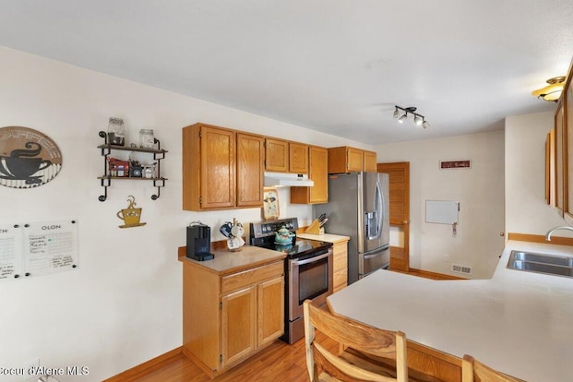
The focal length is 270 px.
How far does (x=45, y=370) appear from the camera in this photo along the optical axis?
1865 millimetres

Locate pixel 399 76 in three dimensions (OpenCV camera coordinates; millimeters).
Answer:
(884, -900, 2125)

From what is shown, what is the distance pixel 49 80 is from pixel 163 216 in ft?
4.10

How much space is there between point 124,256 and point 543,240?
4.29 meters

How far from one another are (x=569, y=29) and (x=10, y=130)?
3346 mm

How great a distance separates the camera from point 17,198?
1.77 metres

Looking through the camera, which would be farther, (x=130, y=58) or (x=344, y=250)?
(x=344, y=250)

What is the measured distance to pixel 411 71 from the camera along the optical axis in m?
2.04

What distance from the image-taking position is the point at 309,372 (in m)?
1.19

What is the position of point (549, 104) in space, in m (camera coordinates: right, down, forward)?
(2.77, -0.91, 2.84)

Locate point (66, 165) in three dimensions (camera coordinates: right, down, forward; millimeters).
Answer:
(-1558, -180, 1944)

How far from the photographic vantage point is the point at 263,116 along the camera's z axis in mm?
3292

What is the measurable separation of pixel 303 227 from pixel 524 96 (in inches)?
111

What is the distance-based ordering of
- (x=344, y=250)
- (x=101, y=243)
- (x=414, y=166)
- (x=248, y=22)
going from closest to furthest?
(x=248, y=22), (x=101, y=243), (x=344, y=250), (x=414, y=166)

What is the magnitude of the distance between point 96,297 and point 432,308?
2299 mm

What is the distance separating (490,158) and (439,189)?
0.85 metres

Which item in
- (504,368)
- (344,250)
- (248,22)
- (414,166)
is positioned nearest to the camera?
(504,368)

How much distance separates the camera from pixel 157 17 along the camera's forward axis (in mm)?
1425

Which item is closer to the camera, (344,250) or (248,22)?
(248,22)

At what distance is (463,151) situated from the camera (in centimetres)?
438

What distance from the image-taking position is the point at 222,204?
253cm

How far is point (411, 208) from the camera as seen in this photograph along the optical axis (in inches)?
194

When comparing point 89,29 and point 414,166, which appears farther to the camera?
point 414,166
